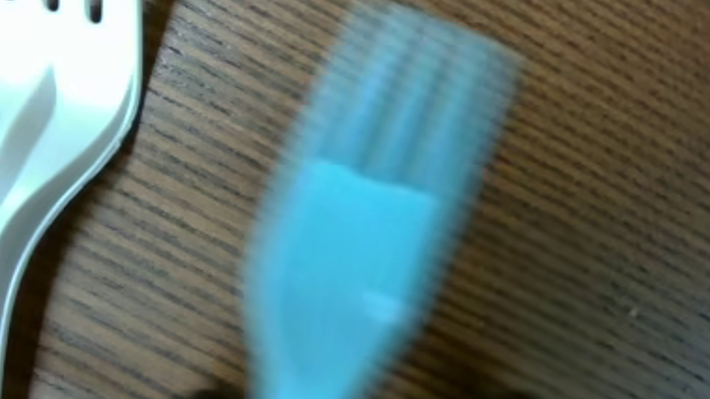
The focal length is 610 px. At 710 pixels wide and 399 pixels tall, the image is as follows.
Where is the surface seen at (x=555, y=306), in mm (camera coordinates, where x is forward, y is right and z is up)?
(98, 33, -17)

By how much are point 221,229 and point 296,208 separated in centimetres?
1.3

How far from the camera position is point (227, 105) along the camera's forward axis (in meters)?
0.094

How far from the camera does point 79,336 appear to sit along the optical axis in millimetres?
98

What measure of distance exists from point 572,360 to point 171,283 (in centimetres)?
6.7

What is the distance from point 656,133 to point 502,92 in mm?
26

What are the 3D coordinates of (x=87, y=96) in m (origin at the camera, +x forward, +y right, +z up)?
(0.090, -0.040, 0.015)

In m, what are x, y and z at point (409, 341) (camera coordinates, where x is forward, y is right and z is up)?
(0.098, 0.009, -0.023)

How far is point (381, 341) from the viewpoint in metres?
0.096

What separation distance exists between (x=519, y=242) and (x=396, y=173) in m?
0.023

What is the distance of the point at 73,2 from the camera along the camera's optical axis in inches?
3.50

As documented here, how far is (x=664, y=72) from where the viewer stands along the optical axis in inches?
3.70

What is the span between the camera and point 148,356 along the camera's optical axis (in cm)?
9.9

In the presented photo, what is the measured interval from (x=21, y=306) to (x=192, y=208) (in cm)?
3.2

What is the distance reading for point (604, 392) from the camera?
0.100m

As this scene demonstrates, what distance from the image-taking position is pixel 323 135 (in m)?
0.093

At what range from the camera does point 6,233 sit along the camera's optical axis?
0.087 metres
